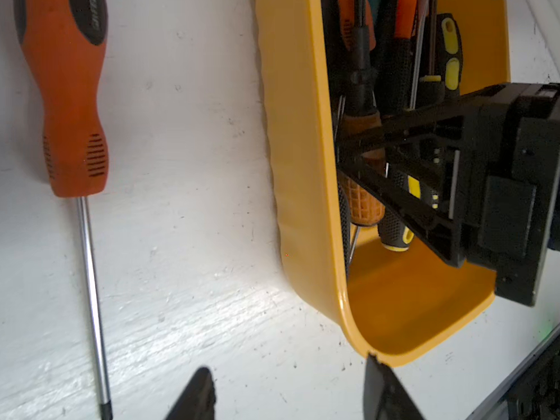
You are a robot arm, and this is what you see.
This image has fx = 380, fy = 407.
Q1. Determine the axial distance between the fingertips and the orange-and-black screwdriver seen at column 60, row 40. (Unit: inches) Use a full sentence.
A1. Projected onto the approach axis, the distance from the fingertips to the orange-and-black screwdriver seen at column 60, row 40 comes to 3.0 inches.

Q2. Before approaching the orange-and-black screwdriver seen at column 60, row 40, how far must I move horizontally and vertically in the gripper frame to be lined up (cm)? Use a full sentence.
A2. It's 8.1 centimeters left and 6.5 centimeters up in the gripper's frame.

